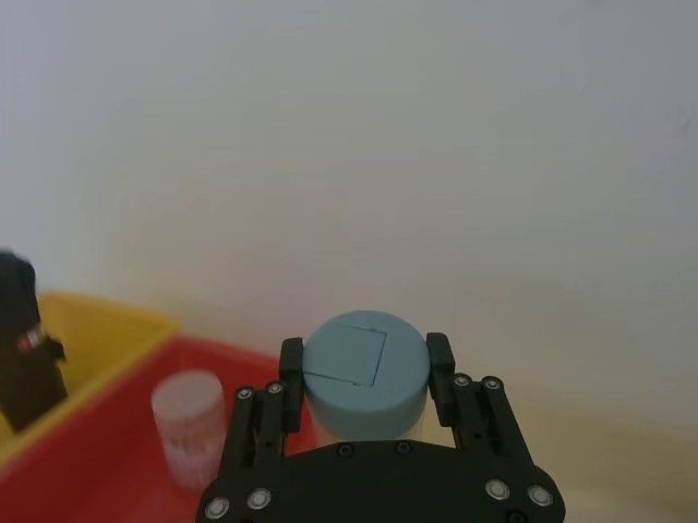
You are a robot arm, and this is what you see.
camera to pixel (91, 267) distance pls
0.507m
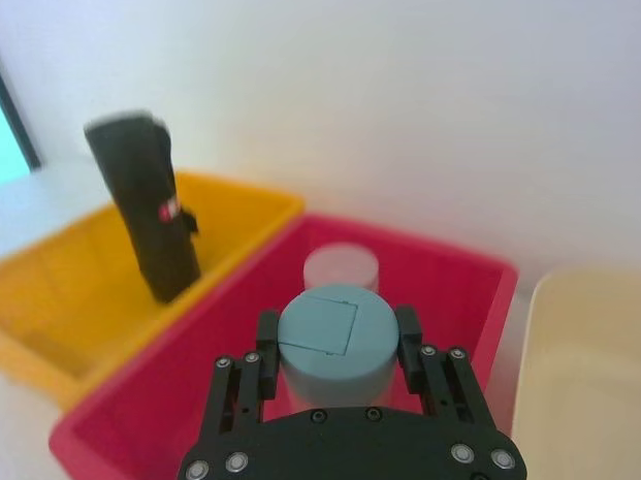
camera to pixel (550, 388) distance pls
0.274m
